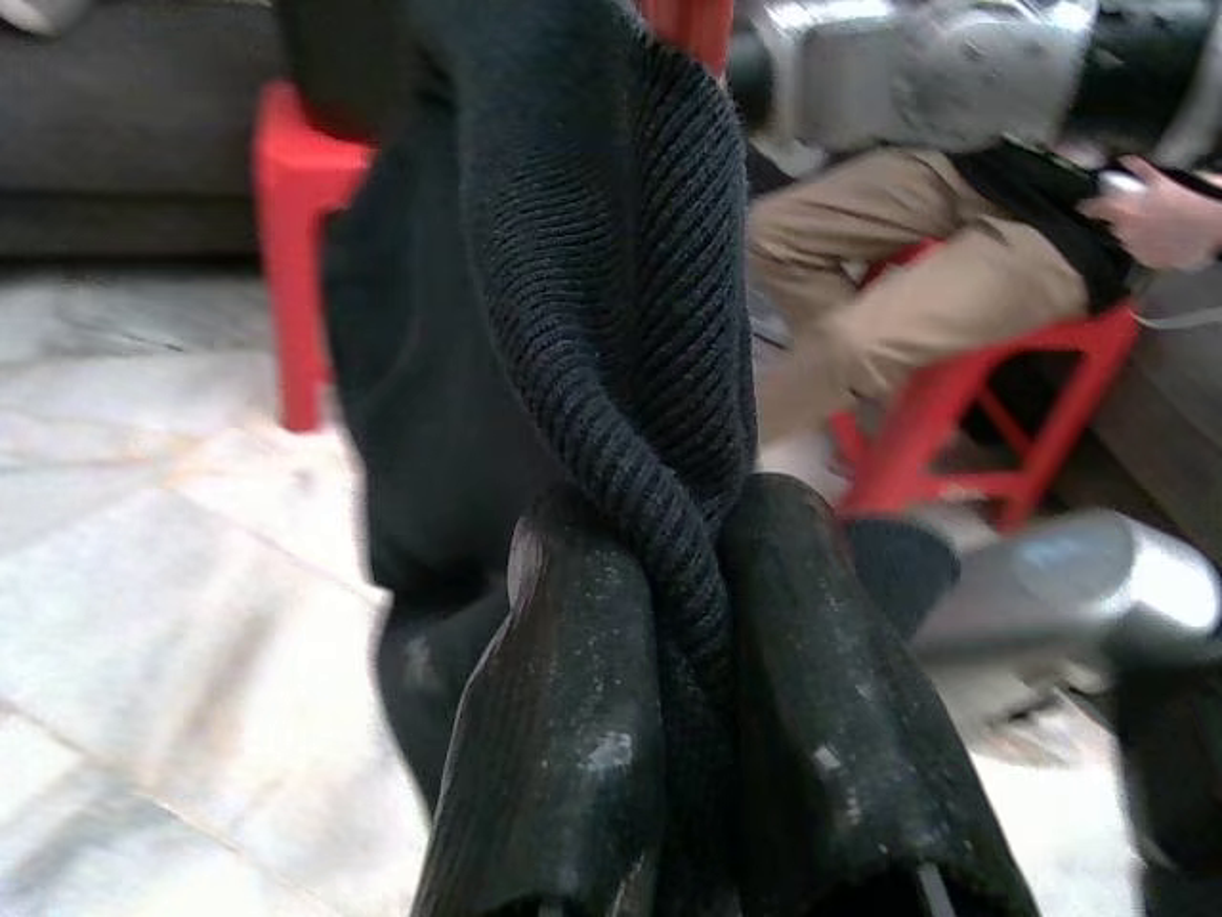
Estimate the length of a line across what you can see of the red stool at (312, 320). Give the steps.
Real size ≈ 42.0 cm
Endpoints: (312, 128), (312, 428)
Size in pixels = 428 − 128 = 300 px
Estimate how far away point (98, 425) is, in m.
1.099
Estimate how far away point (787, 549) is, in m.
0.070
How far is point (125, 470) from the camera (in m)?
1.057
